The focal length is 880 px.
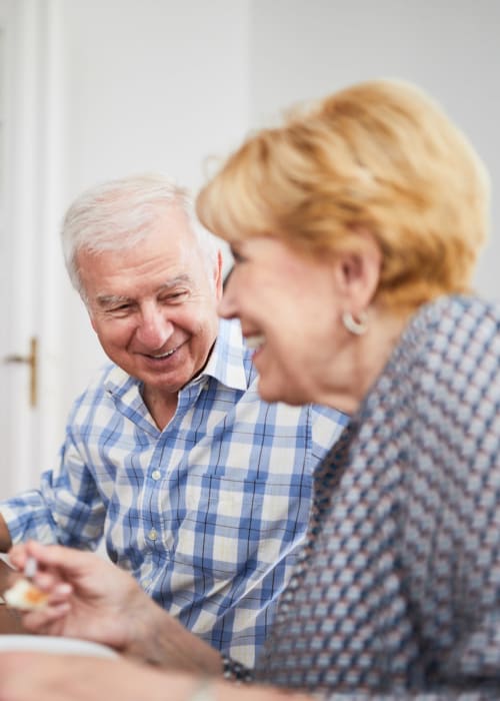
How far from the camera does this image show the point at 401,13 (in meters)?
2.98

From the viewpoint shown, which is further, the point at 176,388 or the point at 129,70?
the point at 129,70

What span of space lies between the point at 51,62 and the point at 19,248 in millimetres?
659

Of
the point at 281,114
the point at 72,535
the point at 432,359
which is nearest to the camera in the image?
the point at 432,359

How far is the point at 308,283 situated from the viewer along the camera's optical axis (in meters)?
0.96

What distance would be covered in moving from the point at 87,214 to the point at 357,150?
0.74 metres

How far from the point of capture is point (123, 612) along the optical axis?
3.67 feet

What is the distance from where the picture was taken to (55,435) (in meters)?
3.18

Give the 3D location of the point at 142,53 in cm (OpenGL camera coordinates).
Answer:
(-40, 111, -331)

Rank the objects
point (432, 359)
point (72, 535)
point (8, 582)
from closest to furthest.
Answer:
point (432, 359)
point (8, 582)
point (72, 535)

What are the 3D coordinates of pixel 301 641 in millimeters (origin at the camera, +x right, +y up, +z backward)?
(52, -294, -890)

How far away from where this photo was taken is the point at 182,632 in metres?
1.17

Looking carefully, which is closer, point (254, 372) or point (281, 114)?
point (281, 114)

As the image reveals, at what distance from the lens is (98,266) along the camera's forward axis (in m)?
1.55

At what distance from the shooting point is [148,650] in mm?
1116

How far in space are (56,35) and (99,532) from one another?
79.0 inches

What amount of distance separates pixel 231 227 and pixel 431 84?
211cm

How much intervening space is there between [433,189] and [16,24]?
8.61ft

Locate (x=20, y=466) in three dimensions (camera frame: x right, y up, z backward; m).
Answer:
(-0.80, -0.40, -3.08)

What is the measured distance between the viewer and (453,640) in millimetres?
798

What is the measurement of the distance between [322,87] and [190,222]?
1.81 m

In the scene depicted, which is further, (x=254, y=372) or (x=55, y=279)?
(x=55, y=279)

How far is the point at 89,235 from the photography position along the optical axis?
1544 mm
